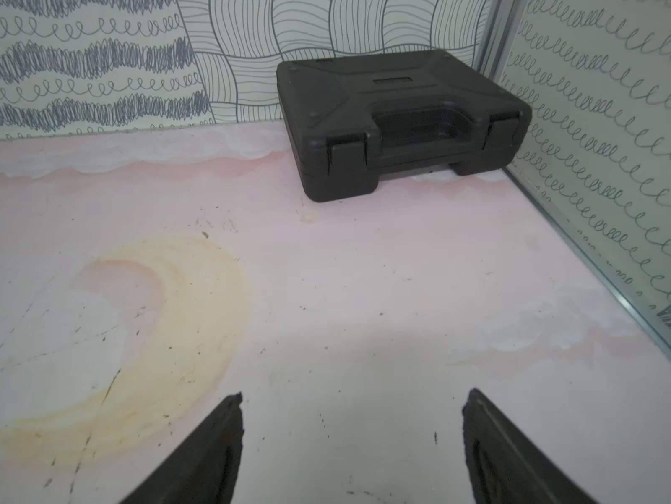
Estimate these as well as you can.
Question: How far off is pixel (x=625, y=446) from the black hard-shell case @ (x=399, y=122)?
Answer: 277 mm

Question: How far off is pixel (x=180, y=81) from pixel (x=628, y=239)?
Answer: 552 mm

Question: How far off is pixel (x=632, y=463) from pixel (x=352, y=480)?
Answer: 150 mm

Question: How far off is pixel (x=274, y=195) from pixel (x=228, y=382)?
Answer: 171 mm

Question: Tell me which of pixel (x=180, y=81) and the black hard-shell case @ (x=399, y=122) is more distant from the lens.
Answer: pixel (x=180, y=81)

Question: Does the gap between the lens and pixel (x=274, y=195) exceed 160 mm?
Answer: yes

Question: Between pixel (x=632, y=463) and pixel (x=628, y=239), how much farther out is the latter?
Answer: 122 mm

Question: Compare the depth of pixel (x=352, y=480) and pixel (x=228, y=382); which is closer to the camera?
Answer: pixel (x=352, y=480)

